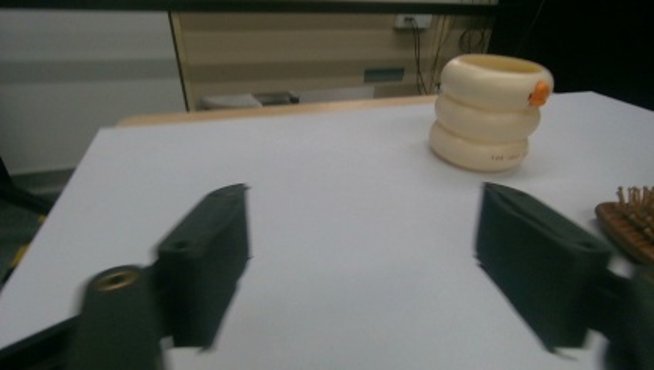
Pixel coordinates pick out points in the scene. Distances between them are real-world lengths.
The point at 320,88 and the point at 225,50 sit about 0.44 m from each other.
The point at 190,71 and the point at 480,165 sit about 1.31 m from each other.
The point at 67,91 and the point at 619,94 sit about 2.04 m from each other.
